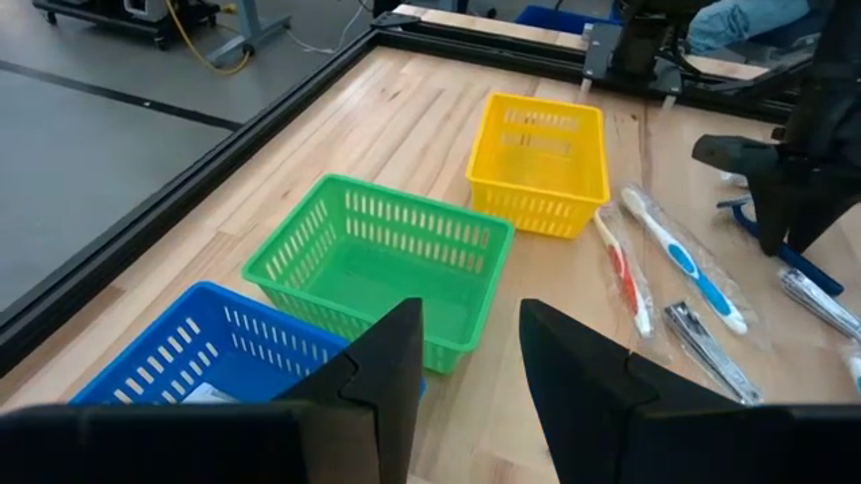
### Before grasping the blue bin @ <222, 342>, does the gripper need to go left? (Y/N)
Y

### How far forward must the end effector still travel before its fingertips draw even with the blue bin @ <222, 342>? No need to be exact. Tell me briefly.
Looks like 14 centimetres.

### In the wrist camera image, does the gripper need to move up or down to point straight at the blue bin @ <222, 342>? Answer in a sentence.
That's a move down.

